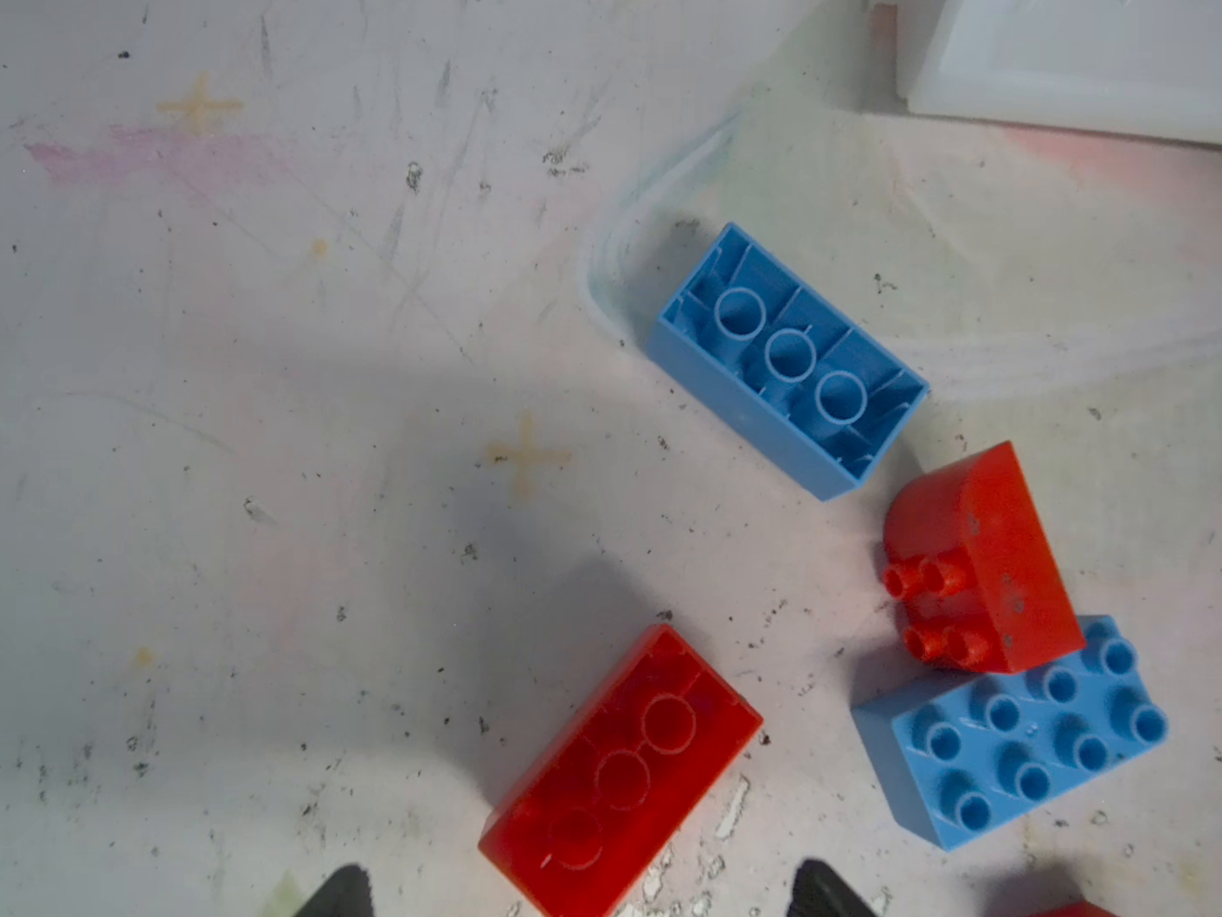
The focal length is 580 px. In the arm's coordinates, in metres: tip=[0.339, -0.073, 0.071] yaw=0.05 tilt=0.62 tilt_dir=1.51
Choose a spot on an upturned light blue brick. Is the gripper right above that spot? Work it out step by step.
Upturned light blue brick: at (789, 359)
Going straight down, the gripper lands at: (567, 805)
Offset right in the picture ≈ 0.059 m
Offset up in the picture ≈ 0.102 m
Picture right, in the arm's axes = (cos(yaw), sin(yaw)) = (cos(0.05), sin(0.05)) = (0.999, 0.050)
Picture up, in the arm's axes = (-sin(yaw), cos(yaw)) = (-0.050, 0.999)
Move = offset right × picture right + offset up × picture up = 0.059 × (0.999, 0.050) + 0.102 × (-0.050, 0.999) = (0.054, 0.105) m
New position = tip + move = (0.339, -0.073) + (0.054, 0.105) = (0.393, 0.032) m
Length of the move = √(0.054² + 0.105²) = 0.118 m
Lined up (within 0.02 m)? 0.118 ≥ 0.02, so no
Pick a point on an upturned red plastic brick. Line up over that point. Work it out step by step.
Upturned red plastic brick: at (623, 784)
Going straight down, the gripper lands at: (567, 805)
Offset right in the picture ≈ 0.013 m
Offset up in the picture ≈ 0.003 m
Picture right, in the arm's axes = (cos(yaw), sin(yaw)) = (cos(0.05), sin(0.05)) = (0.999, 0.050)
Picture up, in the arm's axes = (-sin(yaw), cos(yaw)) = (-0.050, 0.999)
Move = offset right × picture right + offset up × picture up = 0.013 × (0.999, 0.050) + 0.003 × (-0.050, 0.999) = (0.013, 0.004) m
New position = tip + move = (0.339, -0.073) + (0.013, 0.004) = (0.352, -0.069) m
Length of the move = √(0.013² + 0.004²) = 0.014 m
Already lined up (within 0.02 m)? 0.014 < 0.02, so yes
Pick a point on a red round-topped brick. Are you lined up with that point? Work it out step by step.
Red round-topped brick: at (978, 559)
Going straight down, the gripper lands at: (567, 805)
Offset right in the picture ≈ 0.097 m
Offset up in the picture ≈ 0.051 m
Picture right, in the arm's axes = (cos(yaw), sin(yaw)) = (cos(0.05), sin(0.05)) = (0.999, 0.050)
Picture up, in the arm's axes = (-sin(yaw), cos(yaw)) = (-0.050, 0.999)
Move = offset right × picture right + offset up × picture up = 0.097 × (0.999, 0.050) + 0.051 × (-0.050, 0.999) = (0.094, 0.056) m
New position = tip + move = (0.339, -0.073) + (0.094, 0.056) = (0.433, -0.017) m
Length of the move = √(0.094² + 0.056²) = 0.109 m
Lined up (within 0.02 m)? 0.109 ≥ 0.02, so no
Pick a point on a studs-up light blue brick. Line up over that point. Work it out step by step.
Studs-up light blue brick: at (1006, 733)
Going straight down, the gripper lands at: (567, 805)
Offset right in the picture ≈ 0.107 m
Offset up in the picture ≈ 0.013 m
Picture right, in the arm's axes = (cos(yaw), sin(yaw)) = (cos(0.05), sin(0.05)) = (0.999, 0.050)
Picture up, in the arm's axes = (-sin(yaw), cos(yaw)) = (-0.050, 0.999)
Move = offset right × picture right + offset up × picture up = 0.107 × (0.999, 0.050) + 0.013 × (-0.050, 0.999) = (0.106, 0.018) m
New position = tip + move = (0.339, -0.073) + (0.106, 0.018) = (0.445, -0.055) m
Length of the move = √(0.106² + 0.018²) = 0.108 m
Already lined up (within 0.02 m)? 0.108 ≥ 0.02, so no
